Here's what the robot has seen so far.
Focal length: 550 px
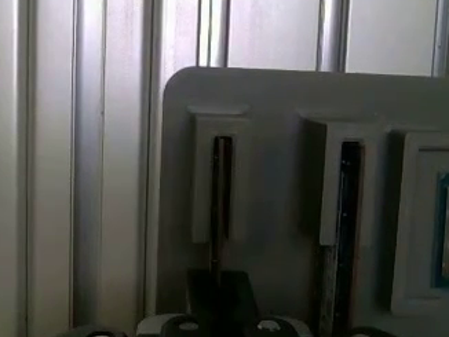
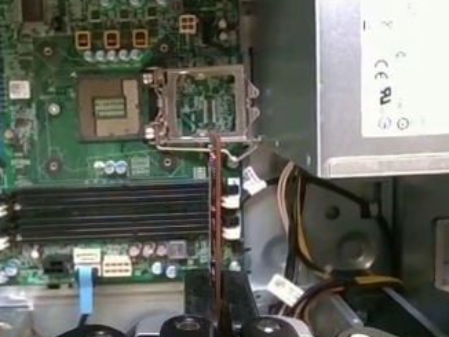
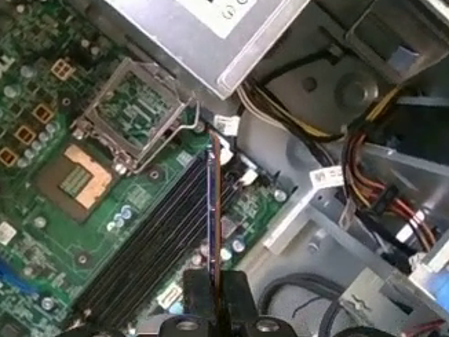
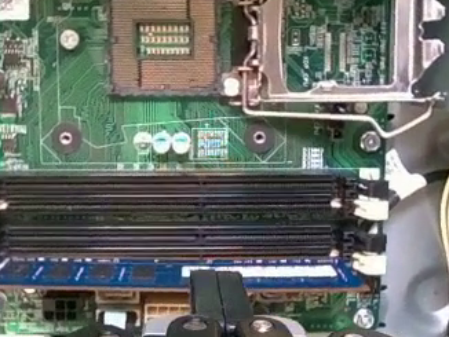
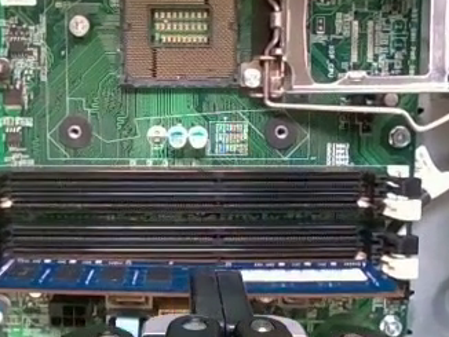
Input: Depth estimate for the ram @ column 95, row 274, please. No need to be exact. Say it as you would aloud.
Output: one hundred eighty-seven millimetres
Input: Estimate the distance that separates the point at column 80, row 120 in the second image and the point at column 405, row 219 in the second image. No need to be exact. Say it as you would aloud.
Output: two hundred twenty-seven millimetres
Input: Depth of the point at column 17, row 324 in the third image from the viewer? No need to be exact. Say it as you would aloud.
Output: three hundred sixty-four millimetres
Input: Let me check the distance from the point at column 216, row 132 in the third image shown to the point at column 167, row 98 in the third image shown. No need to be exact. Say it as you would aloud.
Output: forty-seven millimetres
